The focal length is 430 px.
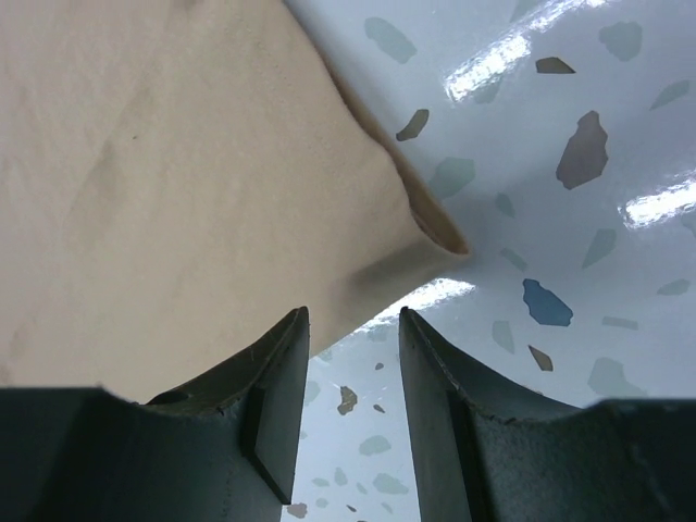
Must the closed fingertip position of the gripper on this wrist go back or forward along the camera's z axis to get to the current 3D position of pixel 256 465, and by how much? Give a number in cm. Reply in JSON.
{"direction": "back", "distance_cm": 7.5}

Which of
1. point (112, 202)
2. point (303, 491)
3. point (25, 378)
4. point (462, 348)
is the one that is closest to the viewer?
point (462, 348)

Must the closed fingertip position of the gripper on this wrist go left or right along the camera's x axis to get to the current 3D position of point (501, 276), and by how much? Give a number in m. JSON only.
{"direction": "right", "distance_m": 0.054}

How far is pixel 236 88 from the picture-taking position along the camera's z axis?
167 millimetres

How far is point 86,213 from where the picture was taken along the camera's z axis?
0.24 m

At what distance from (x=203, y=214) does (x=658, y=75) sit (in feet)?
0.58

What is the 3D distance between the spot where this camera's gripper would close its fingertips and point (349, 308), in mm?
39

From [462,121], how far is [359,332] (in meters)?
0.10

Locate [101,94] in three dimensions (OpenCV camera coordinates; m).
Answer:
(-0.119, -0.081, 0.197)

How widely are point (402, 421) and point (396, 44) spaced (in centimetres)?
16.0

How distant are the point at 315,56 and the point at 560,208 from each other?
0.320 ft

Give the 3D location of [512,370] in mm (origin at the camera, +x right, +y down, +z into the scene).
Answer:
(61, 40, 167)

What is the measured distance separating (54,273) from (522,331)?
28.5 centimetres

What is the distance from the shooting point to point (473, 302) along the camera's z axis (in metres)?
0.16

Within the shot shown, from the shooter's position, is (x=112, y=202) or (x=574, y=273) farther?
(x=112, y=202)

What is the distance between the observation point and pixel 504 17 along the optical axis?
12.2 centimetres

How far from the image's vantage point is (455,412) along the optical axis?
0.07m

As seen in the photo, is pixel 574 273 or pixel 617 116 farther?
pixel 574 273

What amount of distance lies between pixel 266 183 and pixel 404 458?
0.485ft

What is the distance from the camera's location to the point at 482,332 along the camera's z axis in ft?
0.55

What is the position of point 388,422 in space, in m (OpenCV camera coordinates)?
(0.016, 0.075, 0.207)

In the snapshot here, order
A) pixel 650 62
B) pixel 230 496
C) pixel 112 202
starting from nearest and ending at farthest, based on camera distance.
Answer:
pixel 230 496
pixel 650 62
pixel 112 202

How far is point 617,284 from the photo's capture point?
0.14 metres

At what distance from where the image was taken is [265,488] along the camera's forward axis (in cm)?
8.3

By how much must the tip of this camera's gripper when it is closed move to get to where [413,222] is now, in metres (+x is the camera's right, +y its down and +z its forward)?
(0.023, -0.035, 0.010)

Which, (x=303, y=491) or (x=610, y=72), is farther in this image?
(x=303, y=491)

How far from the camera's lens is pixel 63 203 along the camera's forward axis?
0.796 ft
